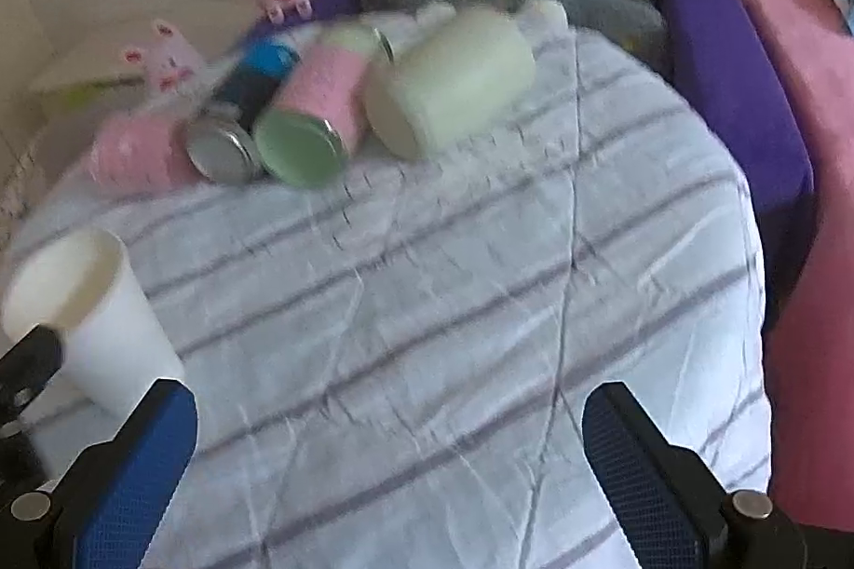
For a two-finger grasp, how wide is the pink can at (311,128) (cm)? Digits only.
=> 6.3
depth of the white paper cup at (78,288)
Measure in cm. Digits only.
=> 26.2
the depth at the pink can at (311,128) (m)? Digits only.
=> 0.352
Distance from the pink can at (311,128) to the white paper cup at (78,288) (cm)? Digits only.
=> 17.0
